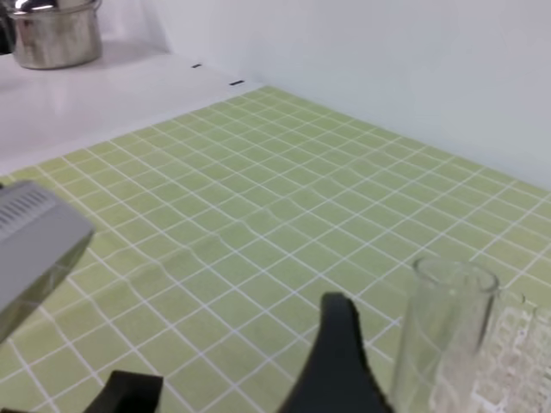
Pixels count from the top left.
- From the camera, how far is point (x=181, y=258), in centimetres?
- about 57.2 centimetres
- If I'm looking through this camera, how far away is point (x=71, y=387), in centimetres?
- about 43.1 centimetres
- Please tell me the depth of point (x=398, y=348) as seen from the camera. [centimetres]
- about 46.4 centimetres
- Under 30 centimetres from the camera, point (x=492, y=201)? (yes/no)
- no
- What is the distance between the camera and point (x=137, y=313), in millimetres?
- about 502 millimetres
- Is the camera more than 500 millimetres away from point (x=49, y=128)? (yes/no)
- yes
